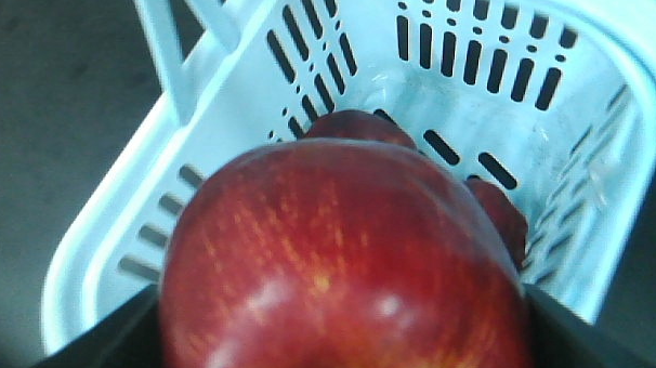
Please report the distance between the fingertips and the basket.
Approx. 259 millimetres.
